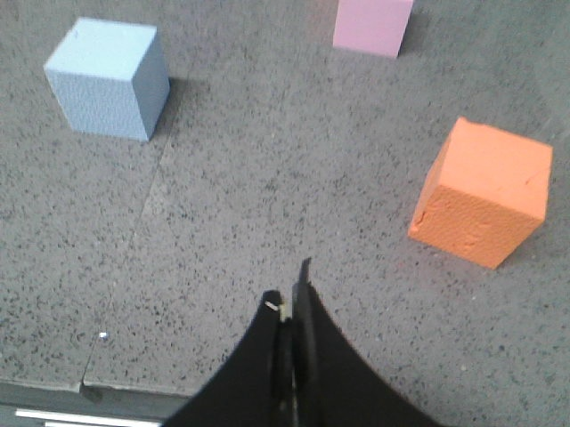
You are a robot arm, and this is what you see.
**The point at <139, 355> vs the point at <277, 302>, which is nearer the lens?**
The point at <277, 302>.

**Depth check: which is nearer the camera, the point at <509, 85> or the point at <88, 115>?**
The point at <88, 115>.

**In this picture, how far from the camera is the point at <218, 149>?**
33.7 centimeters.

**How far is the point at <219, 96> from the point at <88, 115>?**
10.4 centimeters.

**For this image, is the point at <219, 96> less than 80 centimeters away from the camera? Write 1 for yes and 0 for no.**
1

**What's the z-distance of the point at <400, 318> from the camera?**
26.6 centimeters.

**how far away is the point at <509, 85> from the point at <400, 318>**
25.9 centimeters.

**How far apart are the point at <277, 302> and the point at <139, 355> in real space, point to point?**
17.4 centimeters.

